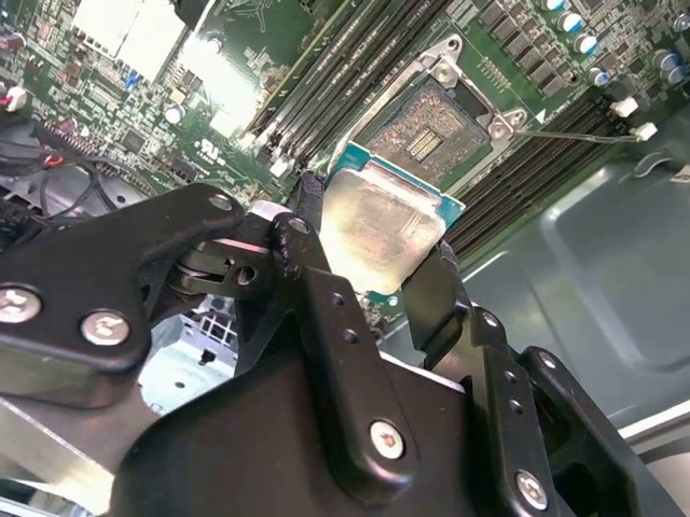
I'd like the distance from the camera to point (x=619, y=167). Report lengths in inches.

Roughly 9.9 in from the viewpoint.

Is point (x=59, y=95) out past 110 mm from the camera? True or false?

True.

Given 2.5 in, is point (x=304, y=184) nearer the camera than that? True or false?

False.

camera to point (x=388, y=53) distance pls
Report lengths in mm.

Point (x=388, y=53) sits about 221 mm away.

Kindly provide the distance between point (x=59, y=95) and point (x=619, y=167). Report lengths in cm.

Straight line: 32.6 cm.

